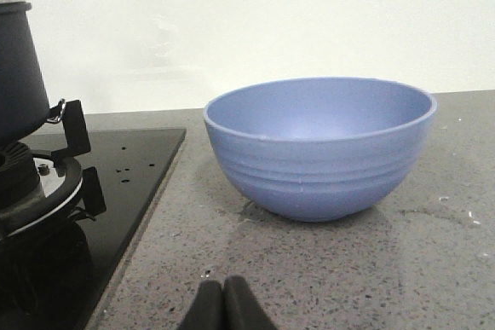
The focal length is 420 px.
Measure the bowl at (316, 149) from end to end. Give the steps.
Actual size: about 12.4 cm
Opposite edges: (213, 149), (421, 149)
Size in pixels = 421 - 213 = 208 px
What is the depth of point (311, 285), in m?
0.229
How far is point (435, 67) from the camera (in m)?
0.548
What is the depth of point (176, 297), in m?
0.229
